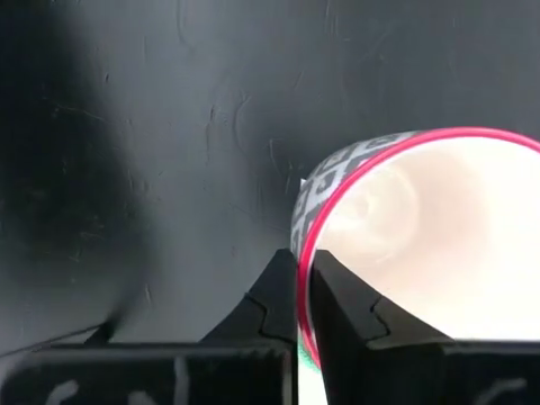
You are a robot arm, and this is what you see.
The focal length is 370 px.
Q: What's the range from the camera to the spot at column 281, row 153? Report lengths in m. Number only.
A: 0.193
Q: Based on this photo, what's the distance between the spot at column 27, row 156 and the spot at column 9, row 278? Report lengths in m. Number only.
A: 0.072
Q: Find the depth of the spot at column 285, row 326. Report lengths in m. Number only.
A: 0.062
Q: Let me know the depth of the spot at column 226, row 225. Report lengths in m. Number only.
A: 0.199
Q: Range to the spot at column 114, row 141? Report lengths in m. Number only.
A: 0.196
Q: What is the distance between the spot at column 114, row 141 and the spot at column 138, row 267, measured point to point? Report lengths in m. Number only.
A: 0.071
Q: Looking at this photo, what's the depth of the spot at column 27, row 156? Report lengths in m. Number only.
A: 0.198
